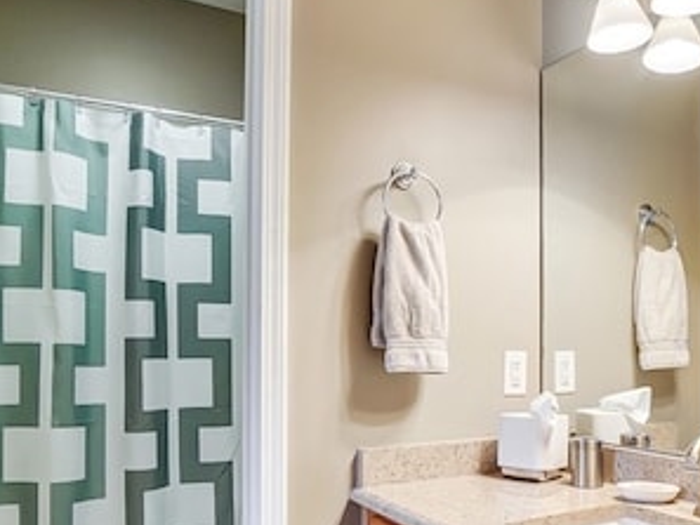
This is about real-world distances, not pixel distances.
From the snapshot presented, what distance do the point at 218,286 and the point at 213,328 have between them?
6.3 inches

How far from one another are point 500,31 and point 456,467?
4.01 ft

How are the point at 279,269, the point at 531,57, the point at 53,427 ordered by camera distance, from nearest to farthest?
the point at 279,269, the point at 531,57, the point at 53,427

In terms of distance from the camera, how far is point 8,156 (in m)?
2.40

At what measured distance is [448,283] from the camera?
1.72 metres

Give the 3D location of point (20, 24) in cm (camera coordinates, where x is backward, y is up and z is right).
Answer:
(-280, 83, -116)

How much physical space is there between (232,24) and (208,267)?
1159 mm

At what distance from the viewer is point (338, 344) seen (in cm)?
162

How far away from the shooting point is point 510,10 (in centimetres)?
193

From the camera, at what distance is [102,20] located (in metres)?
2.91

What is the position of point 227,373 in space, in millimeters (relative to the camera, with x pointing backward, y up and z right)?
(-2556, -431, -443)

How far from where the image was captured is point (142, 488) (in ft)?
7.87

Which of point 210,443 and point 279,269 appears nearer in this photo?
point 279,269

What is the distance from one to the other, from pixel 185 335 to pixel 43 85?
1071mm

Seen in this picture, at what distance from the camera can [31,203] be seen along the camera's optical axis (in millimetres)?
2413

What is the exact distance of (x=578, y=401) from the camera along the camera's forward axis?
1.75 m

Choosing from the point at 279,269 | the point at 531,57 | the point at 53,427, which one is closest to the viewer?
the point at 279,269

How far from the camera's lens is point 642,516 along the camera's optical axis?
123cm

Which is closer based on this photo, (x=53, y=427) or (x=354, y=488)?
(x=354, y=488)

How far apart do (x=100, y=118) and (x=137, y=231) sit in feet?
1.31

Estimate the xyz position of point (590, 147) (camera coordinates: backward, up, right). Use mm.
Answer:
(-1808, 322, 682)

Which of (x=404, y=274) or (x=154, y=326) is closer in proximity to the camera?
(x=404, y=274)

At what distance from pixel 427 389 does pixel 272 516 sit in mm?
496
